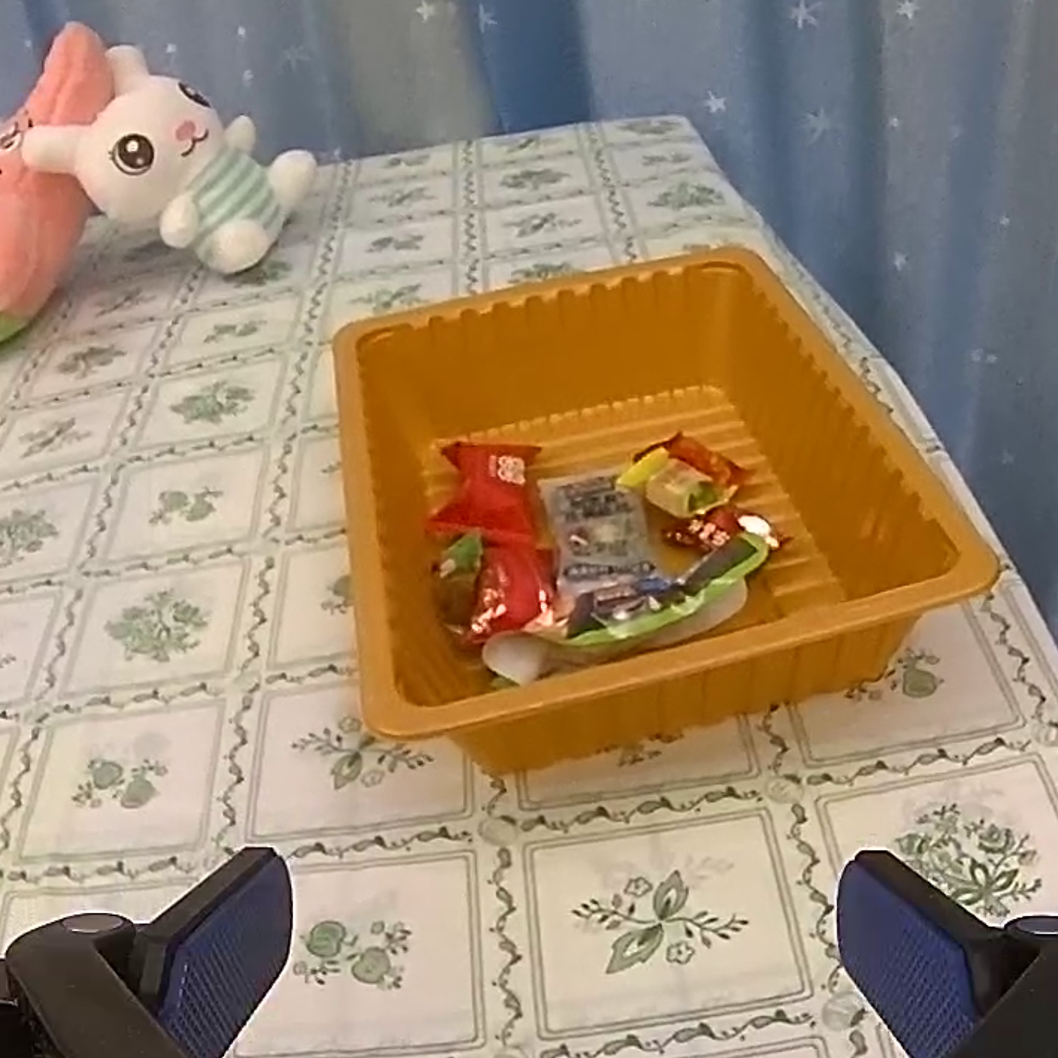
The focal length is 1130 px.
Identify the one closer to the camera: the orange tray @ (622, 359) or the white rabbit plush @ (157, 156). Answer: the orange tray
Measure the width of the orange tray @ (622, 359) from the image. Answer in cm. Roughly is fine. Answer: roughly 21 cm
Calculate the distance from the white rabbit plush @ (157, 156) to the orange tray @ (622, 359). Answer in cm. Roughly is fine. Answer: roughly 36 cm
